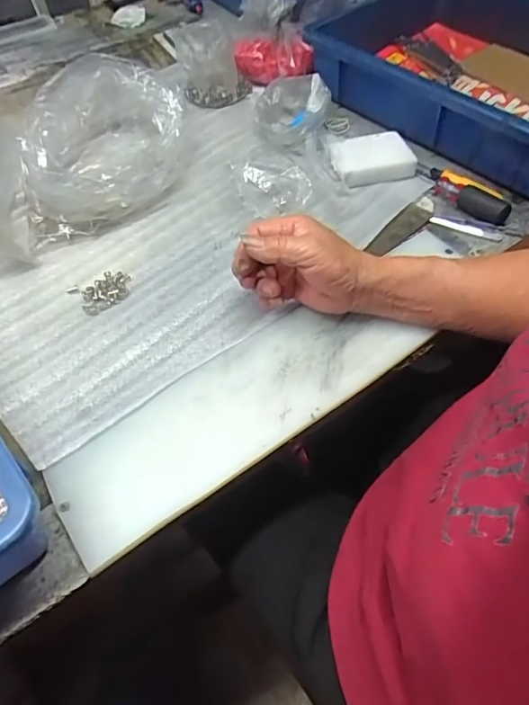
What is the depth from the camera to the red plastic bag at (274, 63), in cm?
65.6
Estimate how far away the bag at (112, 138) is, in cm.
53.0
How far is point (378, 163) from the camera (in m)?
0.527
